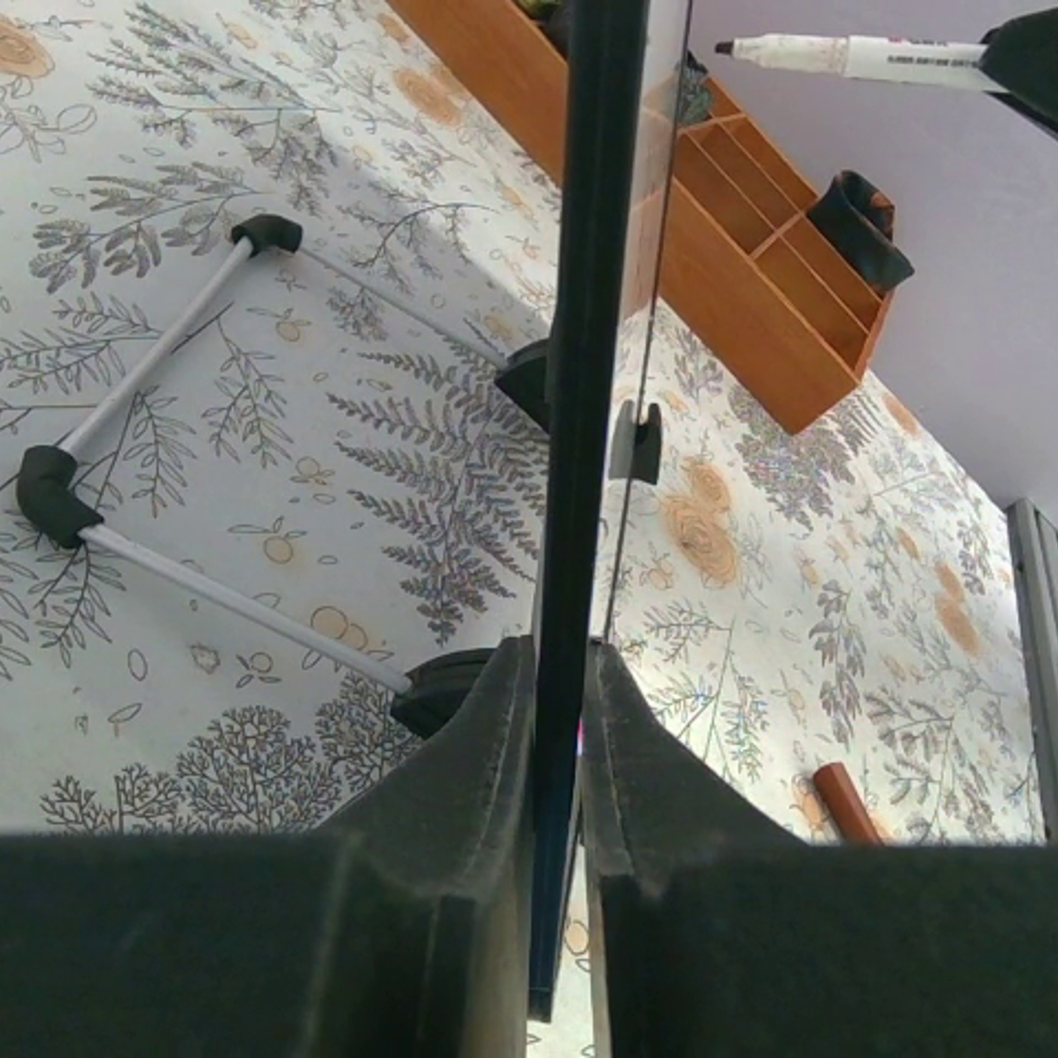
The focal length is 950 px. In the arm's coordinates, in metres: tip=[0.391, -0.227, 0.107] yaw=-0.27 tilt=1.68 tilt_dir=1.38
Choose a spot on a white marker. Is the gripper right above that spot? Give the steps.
White marker: at (940, 65)
Going straight down, the gripper lands at: (273, 910)
Gap right in the picture ≈ 0.053 m
Gap up in the picture ≈ 0.168 m
Picture right, in the arm's axes = (cos(yaw), sin(yaw)) = (cos(-0.27), sin(-0.27)) = (0.964, -0.267)
Picture up, in the arm's axes = (-sin(yaw), cos(yaw)) = (0.267, 0.964)
Move = gap right × picture right + gap up × picture up = 0.053 × (0.964, -0.267) + 0.168 × (0.267, 0.964) = (0.096, 0.148) m
Goal = tip + move = (0.391, -0.227) + (0.096, 0.148) = (0.487, -0.079) m
Length of the move = √(0.096² + 0.148²) = 0.176 m
Lined up (within 0.02 m)? 0.176 ≥ 0.02, so no
